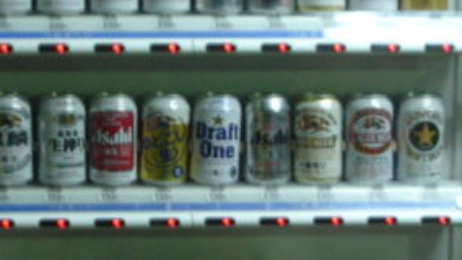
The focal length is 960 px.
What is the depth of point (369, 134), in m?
2.09
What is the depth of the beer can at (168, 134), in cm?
207.6
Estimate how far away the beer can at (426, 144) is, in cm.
209.0
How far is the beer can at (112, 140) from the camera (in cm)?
206.2
